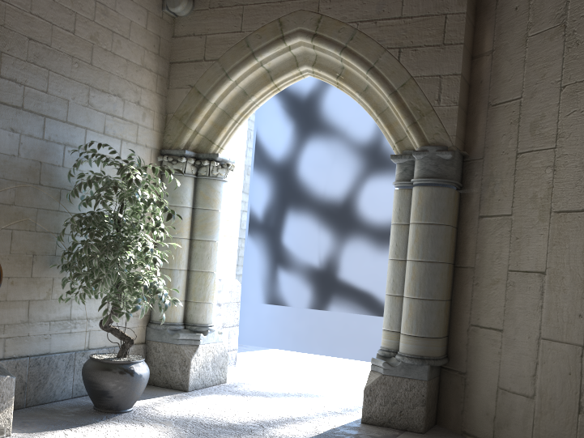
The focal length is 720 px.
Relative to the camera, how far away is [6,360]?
12.9ft

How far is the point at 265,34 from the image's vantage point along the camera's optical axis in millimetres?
5055

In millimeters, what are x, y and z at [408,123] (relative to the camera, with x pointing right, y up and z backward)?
(727, 594, -4589)

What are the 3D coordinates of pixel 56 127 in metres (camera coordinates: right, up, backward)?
(-1.41, 0.55, -4.27)

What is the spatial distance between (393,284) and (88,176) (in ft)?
6.71

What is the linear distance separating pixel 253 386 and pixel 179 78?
7.85ft

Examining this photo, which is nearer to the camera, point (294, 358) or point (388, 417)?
point (388, 417)

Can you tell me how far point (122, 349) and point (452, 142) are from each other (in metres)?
2.36

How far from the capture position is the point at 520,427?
394cm

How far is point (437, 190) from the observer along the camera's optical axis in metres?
4.46

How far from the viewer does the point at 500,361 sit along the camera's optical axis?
417 cm

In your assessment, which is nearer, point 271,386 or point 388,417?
point 388,417

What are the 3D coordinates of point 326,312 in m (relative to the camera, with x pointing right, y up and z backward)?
(0.53, -1.45, -11.17)

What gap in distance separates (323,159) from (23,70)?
3338mm

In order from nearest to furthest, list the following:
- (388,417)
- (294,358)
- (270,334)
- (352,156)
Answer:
1. (388,417)
2. (352,156)
3. (294,358)
4. (270,334)

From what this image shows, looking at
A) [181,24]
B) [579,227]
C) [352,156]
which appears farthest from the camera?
[352,156]

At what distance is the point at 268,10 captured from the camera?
16.6 ft

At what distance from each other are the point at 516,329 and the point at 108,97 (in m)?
2.92

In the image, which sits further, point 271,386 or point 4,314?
point 271,386

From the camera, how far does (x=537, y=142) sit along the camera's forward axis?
410cm

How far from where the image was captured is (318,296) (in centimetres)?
671

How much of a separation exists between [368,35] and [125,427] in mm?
2864

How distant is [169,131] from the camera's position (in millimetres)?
5300
